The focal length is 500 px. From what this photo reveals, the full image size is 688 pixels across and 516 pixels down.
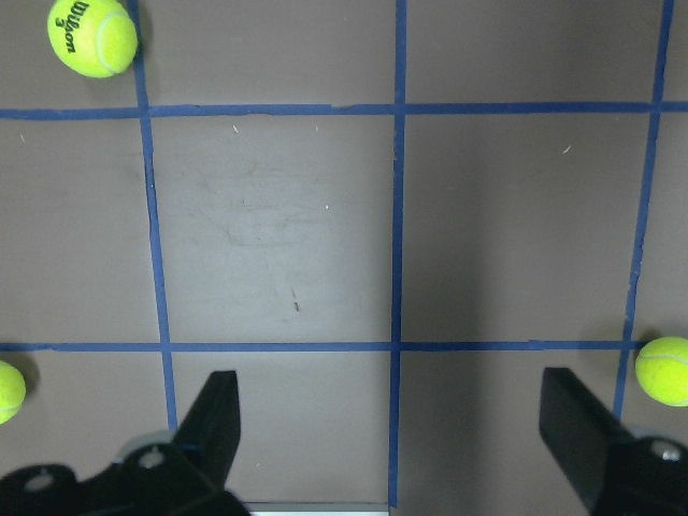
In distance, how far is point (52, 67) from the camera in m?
0.460

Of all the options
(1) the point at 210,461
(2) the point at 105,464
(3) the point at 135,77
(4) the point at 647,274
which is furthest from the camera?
(2) the point at 105,464

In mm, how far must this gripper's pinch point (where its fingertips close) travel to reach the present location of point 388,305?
355

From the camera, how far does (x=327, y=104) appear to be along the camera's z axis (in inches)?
18.43

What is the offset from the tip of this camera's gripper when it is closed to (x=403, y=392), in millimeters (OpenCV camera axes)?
(43, 107, 377)

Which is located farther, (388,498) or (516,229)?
(388,498)

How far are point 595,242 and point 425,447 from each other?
28.0cm

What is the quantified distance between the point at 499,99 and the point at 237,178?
0.258 metres

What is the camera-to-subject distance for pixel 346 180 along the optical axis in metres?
0.484

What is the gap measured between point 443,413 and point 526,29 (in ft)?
1.275

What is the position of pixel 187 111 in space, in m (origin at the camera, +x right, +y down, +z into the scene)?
(-0.155, -0.135, 0.470)

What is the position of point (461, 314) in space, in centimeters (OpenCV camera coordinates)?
(11.1, 6.0, 51.5)

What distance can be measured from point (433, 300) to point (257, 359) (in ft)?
0.635

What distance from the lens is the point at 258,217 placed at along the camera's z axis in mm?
493

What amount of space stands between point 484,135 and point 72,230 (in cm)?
41.1

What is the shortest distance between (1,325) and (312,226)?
0.341m

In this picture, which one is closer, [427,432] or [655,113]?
[655,113]

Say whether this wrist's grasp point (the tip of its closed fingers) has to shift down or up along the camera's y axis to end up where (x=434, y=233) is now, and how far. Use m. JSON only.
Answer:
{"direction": "up", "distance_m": 0.061}

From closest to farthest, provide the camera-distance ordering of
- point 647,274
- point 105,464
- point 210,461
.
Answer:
point 210,461
point 647,274
point 105,464

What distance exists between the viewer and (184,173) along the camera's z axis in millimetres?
483

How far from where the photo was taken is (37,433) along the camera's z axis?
21.61 inches

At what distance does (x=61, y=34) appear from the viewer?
40.0 centimetres

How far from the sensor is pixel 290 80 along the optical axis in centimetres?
46.3

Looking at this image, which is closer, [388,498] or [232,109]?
[232,109]

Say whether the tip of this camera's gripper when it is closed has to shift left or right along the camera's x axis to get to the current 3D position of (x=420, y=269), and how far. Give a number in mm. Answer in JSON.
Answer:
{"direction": "right", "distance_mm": 57}

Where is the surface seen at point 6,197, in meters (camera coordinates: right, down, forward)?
(-0.337, -0.057, 0.488)

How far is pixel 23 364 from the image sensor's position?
1.737 feet
